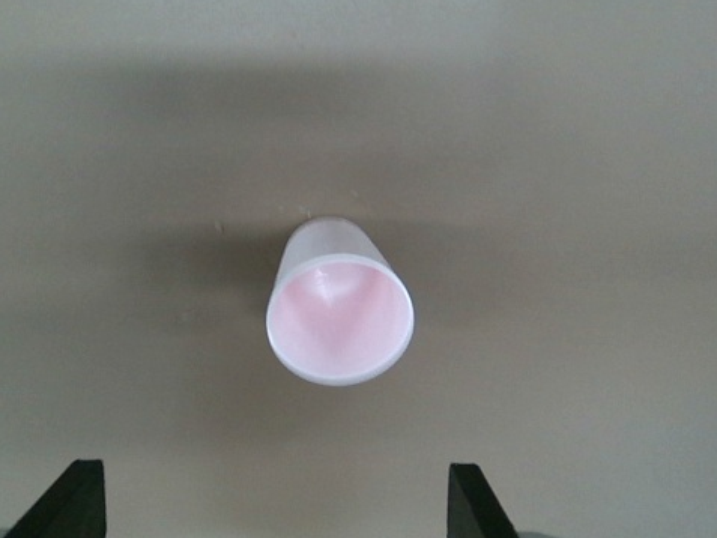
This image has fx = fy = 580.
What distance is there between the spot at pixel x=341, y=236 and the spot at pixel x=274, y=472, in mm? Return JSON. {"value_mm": 216}
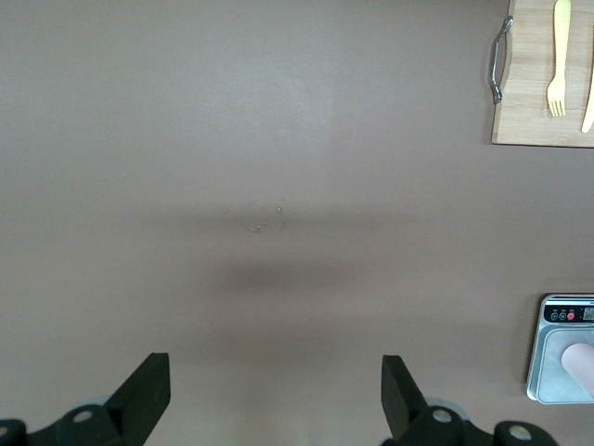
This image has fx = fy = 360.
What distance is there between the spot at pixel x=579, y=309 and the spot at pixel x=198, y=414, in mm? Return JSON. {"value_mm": 683}
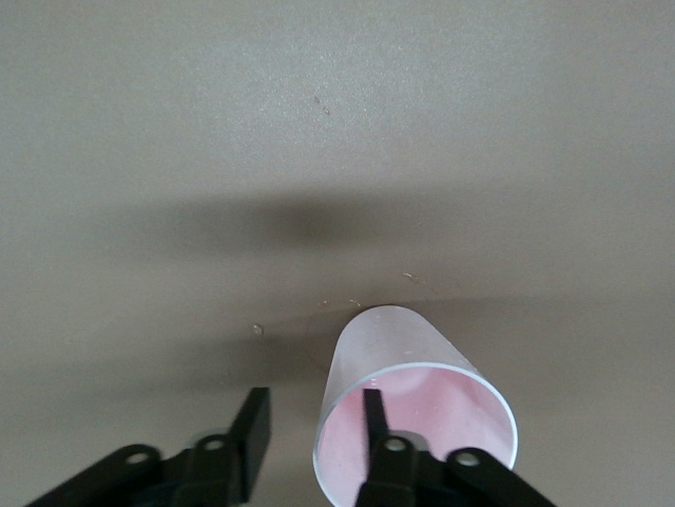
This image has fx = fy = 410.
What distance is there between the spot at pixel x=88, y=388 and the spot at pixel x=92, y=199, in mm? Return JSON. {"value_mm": 104}
